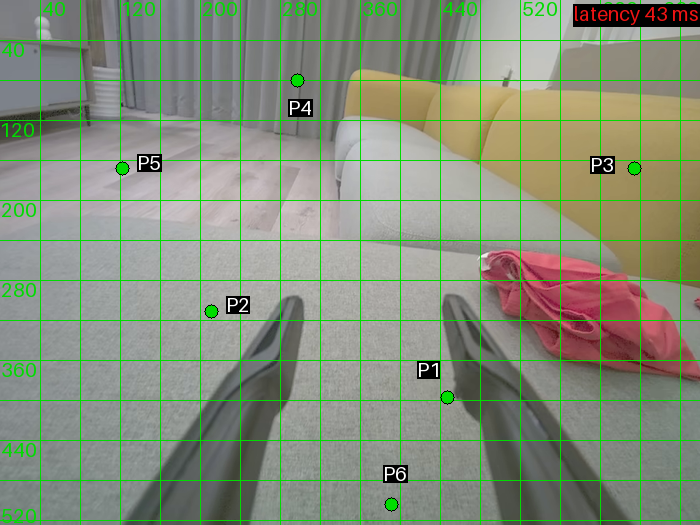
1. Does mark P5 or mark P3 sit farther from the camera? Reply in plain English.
Mark P5 is the farther one.
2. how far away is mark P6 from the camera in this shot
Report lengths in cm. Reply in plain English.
It's roughly 16 cm from the lens.
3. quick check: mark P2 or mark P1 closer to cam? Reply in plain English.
That would be mark P1.
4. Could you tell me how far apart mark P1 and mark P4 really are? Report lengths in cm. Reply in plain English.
Best guess: 359 cm.
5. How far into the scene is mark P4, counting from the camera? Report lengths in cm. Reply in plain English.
Depth: 332 cm.
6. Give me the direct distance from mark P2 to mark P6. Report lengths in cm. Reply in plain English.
About 18 cm apart.
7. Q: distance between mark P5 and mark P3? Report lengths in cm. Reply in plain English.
The distance is about 201 cm.
